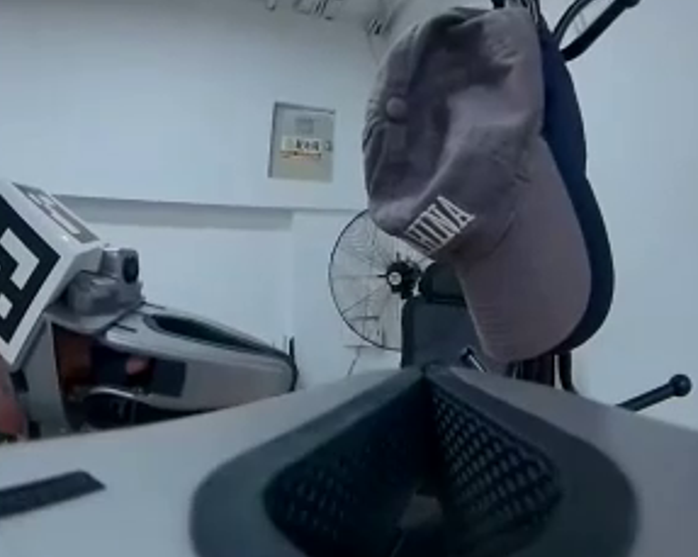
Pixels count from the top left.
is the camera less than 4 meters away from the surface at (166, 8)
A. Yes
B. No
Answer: A
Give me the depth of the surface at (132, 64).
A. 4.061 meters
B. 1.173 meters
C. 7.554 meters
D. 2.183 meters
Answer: D
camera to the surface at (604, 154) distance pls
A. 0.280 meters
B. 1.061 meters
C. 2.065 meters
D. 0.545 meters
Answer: B
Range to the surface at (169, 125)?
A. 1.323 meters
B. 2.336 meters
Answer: B
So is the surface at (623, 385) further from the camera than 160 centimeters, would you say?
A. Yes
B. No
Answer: B
